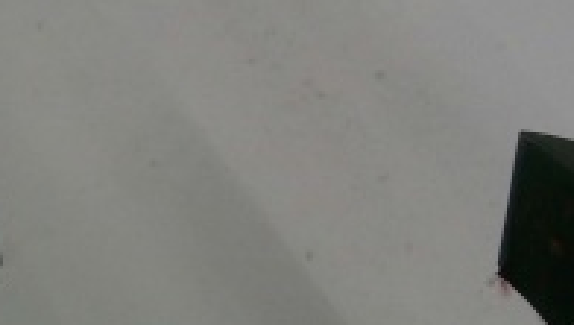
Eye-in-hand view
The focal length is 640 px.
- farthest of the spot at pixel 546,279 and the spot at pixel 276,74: the spot at pixel 276,74
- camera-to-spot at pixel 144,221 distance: 0.239 m
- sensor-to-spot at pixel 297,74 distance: 0.254 m
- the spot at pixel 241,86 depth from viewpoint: 0.252 m
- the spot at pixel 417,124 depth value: 0.252 m
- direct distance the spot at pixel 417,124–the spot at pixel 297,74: 0.049 m
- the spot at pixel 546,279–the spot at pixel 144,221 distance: 0.167 m
